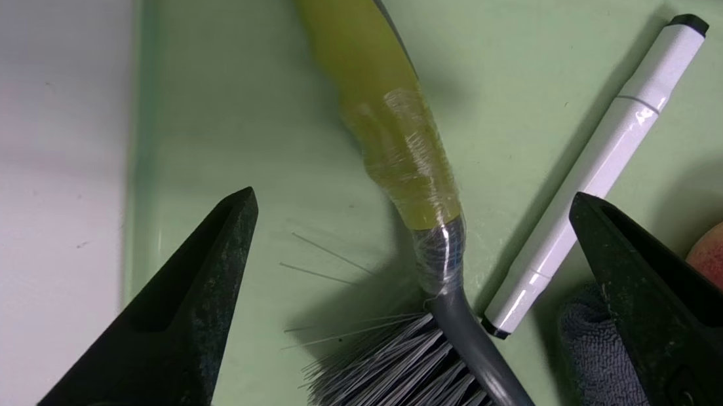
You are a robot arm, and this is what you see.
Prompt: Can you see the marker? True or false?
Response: true

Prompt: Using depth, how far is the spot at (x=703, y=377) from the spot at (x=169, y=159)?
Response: 171 mm

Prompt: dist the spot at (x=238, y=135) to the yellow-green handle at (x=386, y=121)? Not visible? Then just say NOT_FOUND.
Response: 61 mm

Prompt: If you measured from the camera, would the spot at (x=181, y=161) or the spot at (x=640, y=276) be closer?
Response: the spot at (x=640, y=276)

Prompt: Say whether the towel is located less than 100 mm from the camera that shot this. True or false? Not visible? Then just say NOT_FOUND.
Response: false

